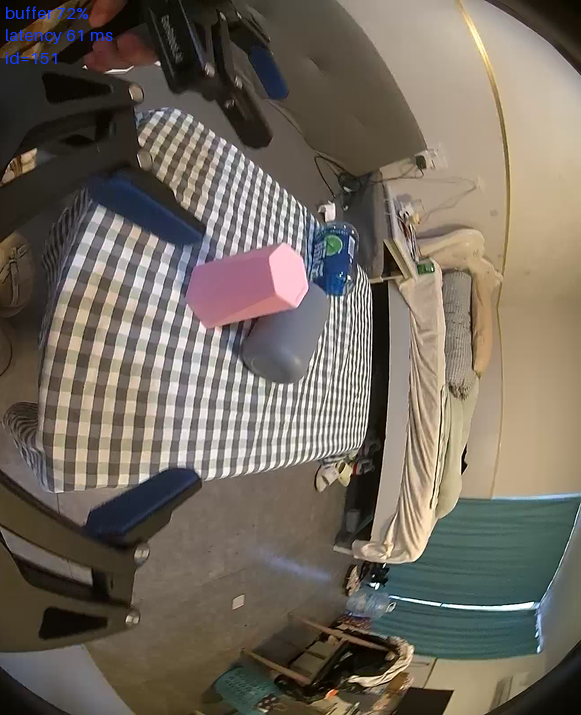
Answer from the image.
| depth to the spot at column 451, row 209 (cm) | 125.4 |
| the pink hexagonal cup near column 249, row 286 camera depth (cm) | 20.5 |
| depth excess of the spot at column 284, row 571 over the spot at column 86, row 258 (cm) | 96.4 |
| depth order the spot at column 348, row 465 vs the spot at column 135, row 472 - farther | spot at column 348, row 465 |
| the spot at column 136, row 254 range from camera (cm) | 19.8 |
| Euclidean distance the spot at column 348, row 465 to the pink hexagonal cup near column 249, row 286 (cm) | 167.3 |
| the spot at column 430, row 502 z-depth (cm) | 131.1 |
